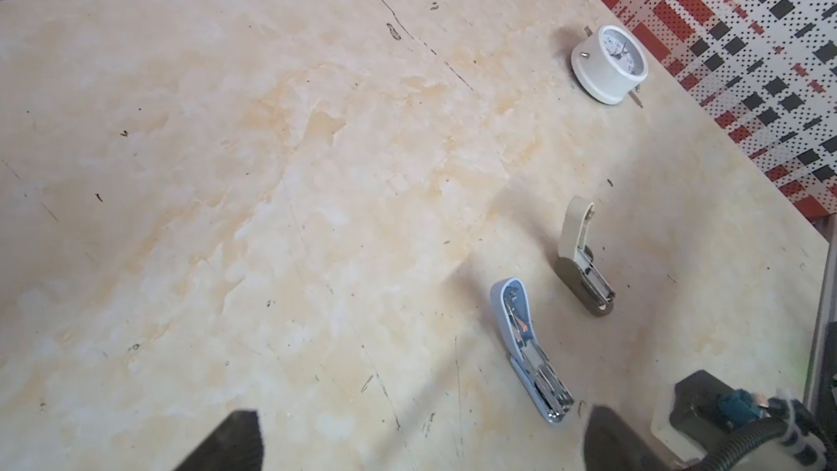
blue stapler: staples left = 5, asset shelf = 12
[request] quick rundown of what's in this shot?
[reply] A cream, marbled tabletop with scratches and dark marks has a blue stapler, a beige and grey-brown stapler and a round white object with a dial-like face on it. A red, black and white checked cloth shows in the top right corner. Dark gripper tips and some cabling come in along the bottom and lower right.
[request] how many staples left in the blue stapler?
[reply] 5 staples
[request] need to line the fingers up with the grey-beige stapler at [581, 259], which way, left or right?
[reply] right
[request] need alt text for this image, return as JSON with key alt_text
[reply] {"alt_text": "Wrist camera view of a blue stapler and a beige stapler on a scratched cream tabletop, with a round white object and a checked cloth near the top right."}
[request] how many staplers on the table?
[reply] There are two staplers on the table.
